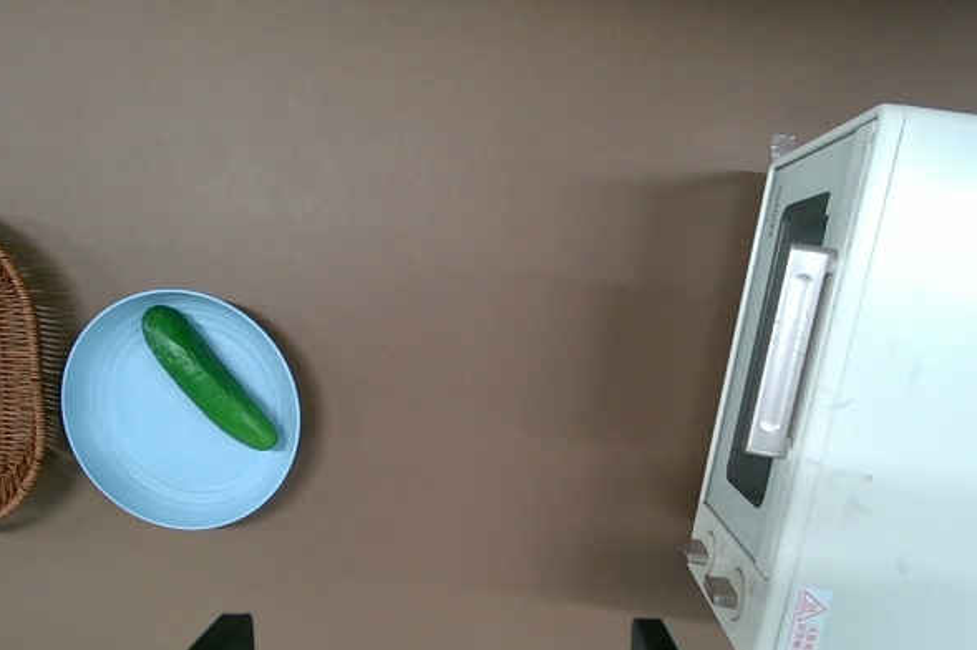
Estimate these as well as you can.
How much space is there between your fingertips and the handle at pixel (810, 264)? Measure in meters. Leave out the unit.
0.338
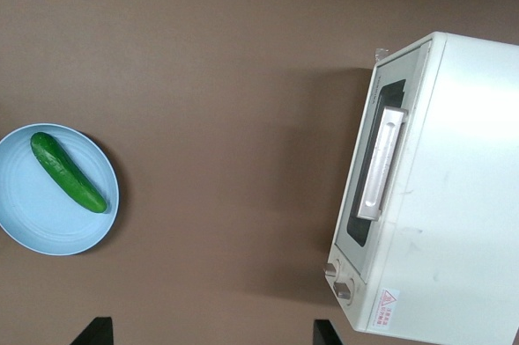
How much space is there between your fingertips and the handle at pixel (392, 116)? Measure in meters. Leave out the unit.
0.333
